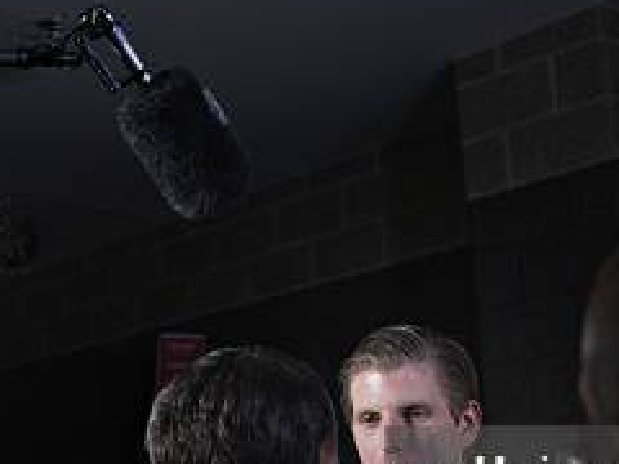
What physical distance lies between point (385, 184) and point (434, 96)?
0.46 meters

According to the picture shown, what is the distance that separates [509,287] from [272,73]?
93 centimetres

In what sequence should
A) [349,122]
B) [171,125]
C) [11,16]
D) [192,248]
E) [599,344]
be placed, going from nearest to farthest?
[599,344], [171,125], [11,16], [349,122], [192,248]

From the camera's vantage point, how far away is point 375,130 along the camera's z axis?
14.5 feet

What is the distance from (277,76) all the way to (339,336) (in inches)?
38.2

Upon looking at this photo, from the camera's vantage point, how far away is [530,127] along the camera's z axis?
3721 mm

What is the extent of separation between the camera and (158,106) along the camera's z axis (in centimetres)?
203

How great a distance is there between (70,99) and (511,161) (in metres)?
1.31

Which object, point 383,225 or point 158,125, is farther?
point 383,225

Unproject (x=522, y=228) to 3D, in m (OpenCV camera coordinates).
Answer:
(0.56, -0.01, 3.66)

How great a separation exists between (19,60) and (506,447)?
102cm

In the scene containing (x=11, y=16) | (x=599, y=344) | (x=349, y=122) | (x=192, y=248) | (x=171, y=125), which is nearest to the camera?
(x=599, y=344)

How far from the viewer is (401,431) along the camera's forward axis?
1947 millimetres

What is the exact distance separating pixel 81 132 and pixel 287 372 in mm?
3243

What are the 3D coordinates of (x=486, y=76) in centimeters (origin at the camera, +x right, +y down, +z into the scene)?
(49, -43, 386)

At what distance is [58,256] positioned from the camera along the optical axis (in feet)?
18.2

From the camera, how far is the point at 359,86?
409 centimetres

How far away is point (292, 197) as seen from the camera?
4828mm

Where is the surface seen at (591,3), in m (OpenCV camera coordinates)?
(0.73, -0.59, 3.67)

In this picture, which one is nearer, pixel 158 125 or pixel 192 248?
pixel 158 125

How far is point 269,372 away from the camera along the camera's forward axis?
121 cm

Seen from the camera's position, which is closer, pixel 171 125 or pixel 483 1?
pixel 171 125

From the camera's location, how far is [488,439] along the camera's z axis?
2.31m
